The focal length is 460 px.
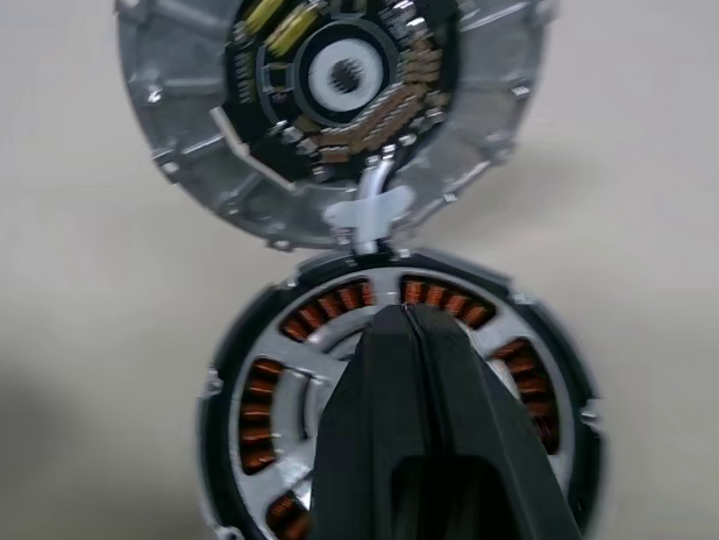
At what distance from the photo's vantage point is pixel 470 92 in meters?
0.11

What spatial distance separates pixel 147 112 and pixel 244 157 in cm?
2.3

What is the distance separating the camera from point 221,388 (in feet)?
0.34

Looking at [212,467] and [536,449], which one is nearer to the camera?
[536,449]

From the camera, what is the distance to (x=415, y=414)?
6.3 centimetres

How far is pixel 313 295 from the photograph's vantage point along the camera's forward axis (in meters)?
0.11

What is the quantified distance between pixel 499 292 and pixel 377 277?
0.03m

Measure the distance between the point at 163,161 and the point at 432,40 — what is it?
2.63 inches

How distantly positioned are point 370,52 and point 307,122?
2.1 centimetres

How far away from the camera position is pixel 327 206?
0.12 metres

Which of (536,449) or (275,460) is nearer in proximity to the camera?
(536,449)

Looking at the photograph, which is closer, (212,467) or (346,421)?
(346,421)

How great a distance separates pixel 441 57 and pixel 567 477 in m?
0.10

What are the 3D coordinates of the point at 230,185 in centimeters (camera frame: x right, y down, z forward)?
(-3.1, -2.1, 11.2)

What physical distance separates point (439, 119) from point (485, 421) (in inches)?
3.10

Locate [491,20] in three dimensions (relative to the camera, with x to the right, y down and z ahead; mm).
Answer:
(30, -56, 103)

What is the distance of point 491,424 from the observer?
0.06 meters

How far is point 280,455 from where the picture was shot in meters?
0.10

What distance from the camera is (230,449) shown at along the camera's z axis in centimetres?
10.0

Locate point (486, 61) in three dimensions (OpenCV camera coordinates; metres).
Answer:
(0.030, -0.049, 0.109)

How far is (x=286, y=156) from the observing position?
0.371 ft
